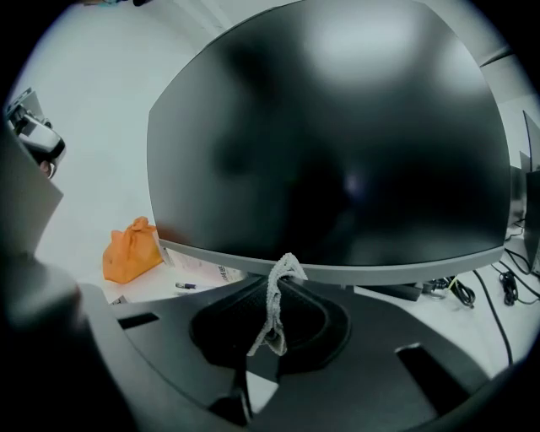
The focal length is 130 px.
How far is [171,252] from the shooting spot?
304 millimetres

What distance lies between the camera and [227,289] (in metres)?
0.077

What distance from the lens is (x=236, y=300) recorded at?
2.82 inches

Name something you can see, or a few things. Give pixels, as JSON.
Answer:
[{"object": "cloth", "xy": [276, 308]}]

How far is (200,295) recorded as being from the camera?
6.9 cm

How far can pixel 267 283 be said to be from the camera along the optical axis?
97 millimetres
